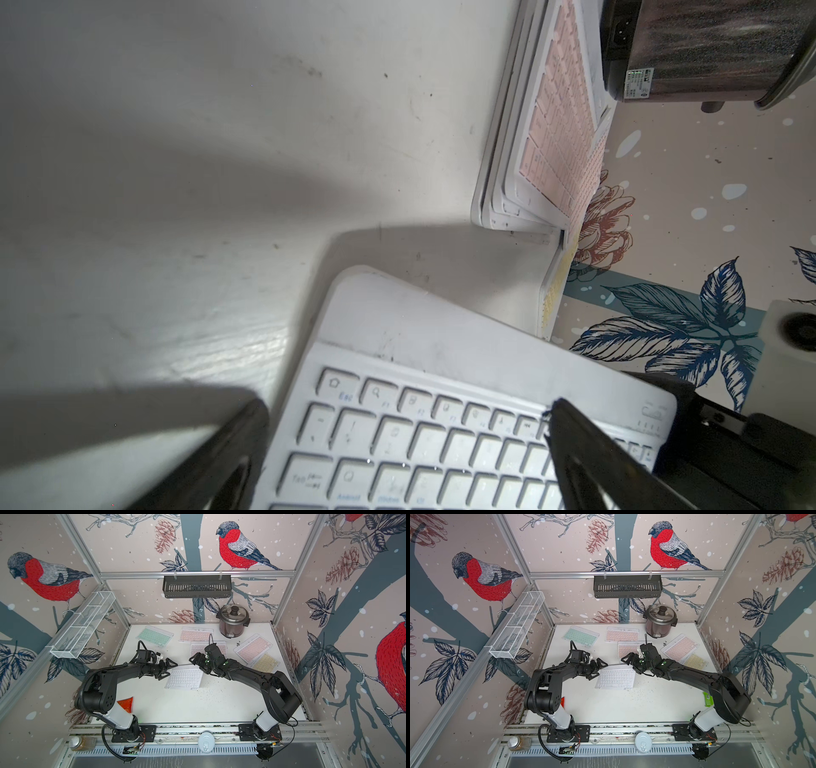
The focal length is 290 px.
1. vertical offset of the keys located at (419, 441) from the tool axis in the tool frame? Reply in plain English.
For the arm to point straight at the keys located at (419, 441), its up/down shift in the gripper's own frame is 2.2 centimeters down.
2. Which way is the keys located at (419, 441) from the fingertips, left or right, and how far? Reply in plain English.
The lateral offset of the keys located at (419, 441) from the gripper fingertips is 0.5 centimeters to the right.
